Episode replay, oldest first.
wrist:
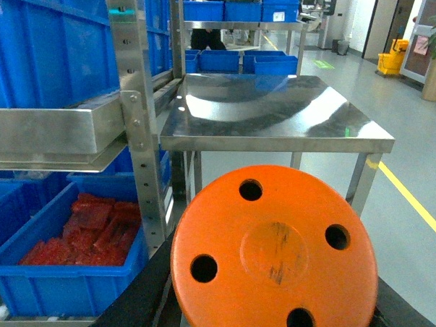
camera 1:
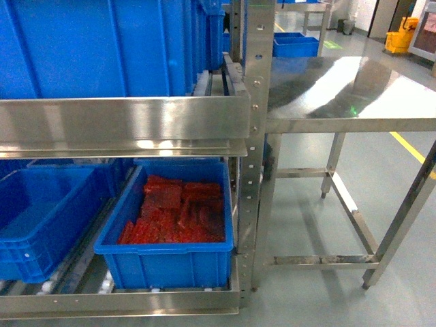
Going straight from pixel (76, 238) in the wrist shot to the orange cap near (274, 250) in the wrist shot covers 954 millimeters.
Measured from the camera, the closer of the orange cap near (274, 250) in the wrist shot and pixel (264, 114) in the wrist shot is the orange cap near (274, 250) in the wrist shot.
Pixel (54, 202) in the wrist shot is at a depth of 956 millimeters.
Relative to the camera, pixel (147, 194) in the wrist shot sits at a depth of 667 millimeters.
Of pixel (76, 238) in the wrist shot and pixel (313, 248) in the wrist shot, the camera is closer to pixel (313, 248) in the wrist shot.
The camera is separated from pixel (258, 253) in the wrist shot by 64 millimeters.
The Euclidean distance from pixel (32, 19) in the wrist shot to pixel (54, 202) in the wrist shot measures 687 millimeters.
